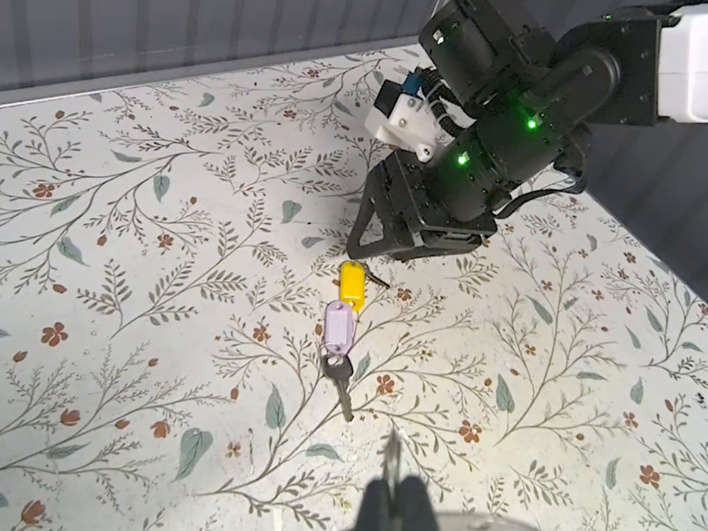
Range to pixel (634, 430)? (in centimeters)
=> 50.6 centimeters.
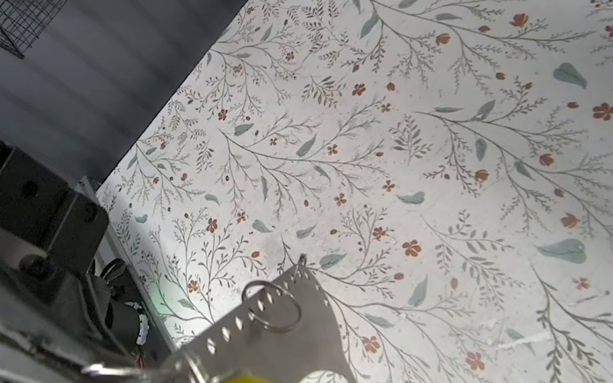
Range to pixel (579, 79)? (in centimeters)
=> 47.1 centimeters.
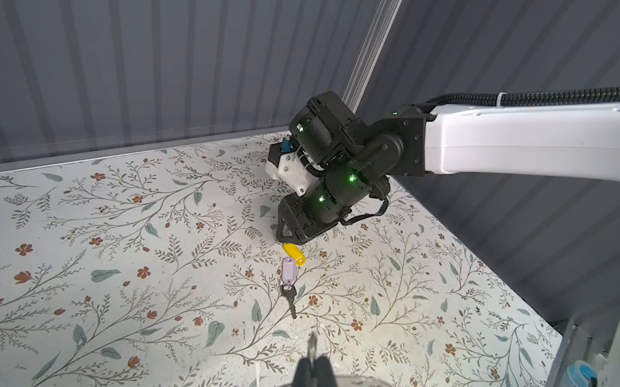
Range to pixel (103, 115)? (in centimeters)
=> 52.1 centimeters.
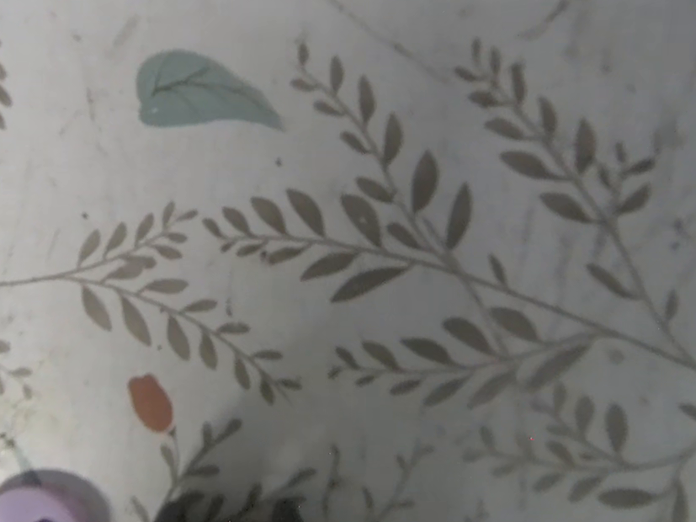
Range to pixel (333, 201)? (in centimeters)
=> 9.1 centimeters.
